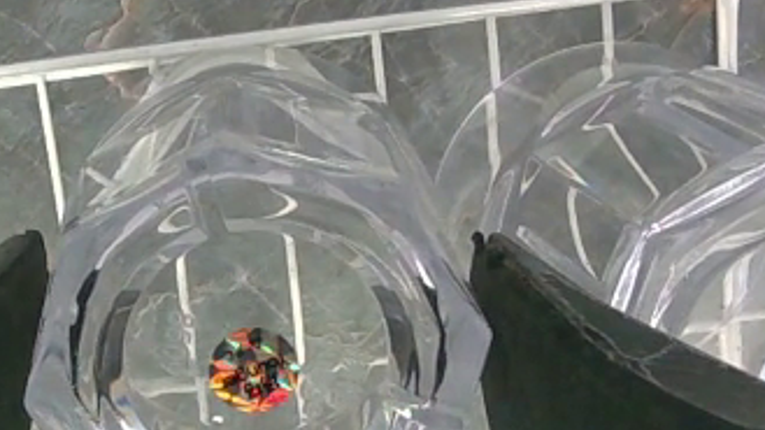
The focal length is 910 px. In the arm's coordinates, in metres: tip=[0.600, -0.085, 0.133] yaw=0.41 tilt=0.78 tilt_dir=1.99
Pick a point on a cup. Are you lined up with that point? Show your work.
Cup: at (259, 382)
Going straight down, the gripper lands at: (261, 177)
Gap right in the picture ≈ 0.000 m
Gap up in the picture ≈ -0.014 m
Picture right, in the arm's axes = (cos(yaw), sin(yaw)) = (cos(0.41), sin(0.41)) = (0.917, 0.399)
Picture up, in the arm's axes = (-sin(yaw), cos(yaw)) = (-0.399, 0.917)
Move = gap right × picture right + gap up × picture up = 0.000 × (0.917, 0.399) + (-0.014) × (-0.399, 0.917) = (0.006, -0.013) m
Goal = tip + move = (0.600, -0.085) + (0.006, -0.013) = (0.606, -0.098) m
Length of the move = √(0.006² + (-0.013)²) = 0.014 m
Lined up (within 0.02 m)? 0.014 < 0.02, so yes
